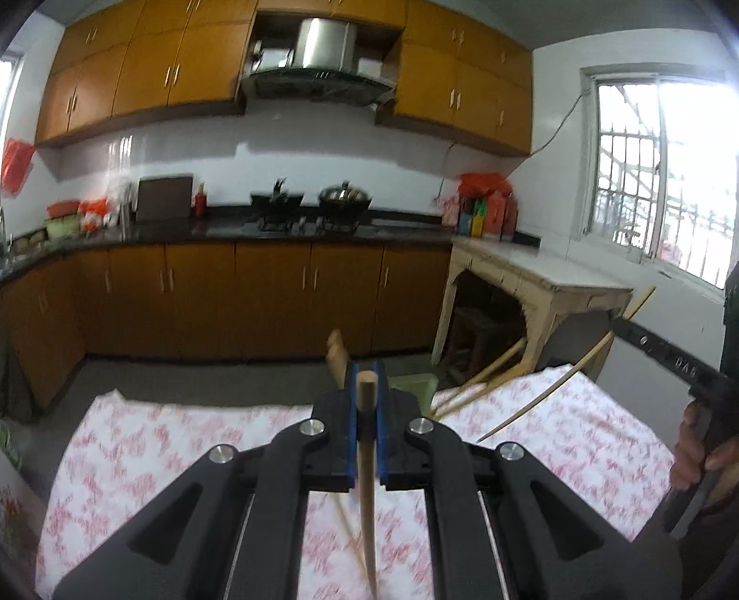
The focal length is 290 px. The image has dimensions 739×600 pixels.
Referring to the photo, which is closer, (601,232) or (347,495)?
(347,495)

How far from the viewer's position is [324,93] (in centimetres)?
144.6

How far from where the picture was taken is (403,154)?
1.898 metres

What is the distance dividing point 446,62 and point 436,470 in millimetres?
2073

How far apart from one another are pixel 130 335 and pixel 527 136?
295.0 centimetres

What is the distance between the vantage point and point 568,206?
1530 mm

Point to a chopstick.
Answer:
(367, 459)

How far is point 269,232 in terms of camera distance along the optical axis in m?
1.377

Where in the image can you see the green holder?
(412,384)

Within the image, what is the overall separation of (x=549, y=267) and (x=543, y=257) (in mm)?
318

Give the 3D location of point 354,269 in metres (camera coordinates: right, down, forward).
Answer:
(-0.076, -0.159, 1.521)

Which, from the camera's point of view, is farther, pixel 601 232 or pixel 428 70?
pixel 601 232

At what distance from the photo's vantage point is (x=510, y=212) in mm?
1915

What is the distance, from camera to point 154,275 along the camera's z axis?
1.193m

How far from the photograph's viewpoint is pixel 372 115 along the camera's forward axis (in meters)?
1.729

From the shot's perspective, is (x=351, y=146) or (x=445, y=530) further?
(x=351, y=146)

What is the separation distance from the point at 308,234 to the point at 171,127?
1.300 meters

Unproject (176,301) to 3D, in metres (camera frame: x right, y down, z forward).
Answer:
(-1.002, 0.011, 1.283)

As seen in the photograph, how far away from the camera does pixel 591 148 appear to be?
1.310 m
